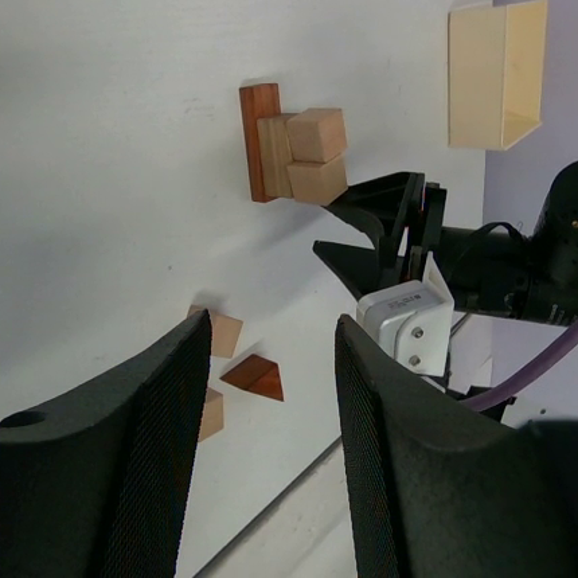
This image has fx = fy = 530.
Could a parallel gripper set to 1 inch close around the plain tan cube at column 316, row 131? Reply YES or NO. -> NO
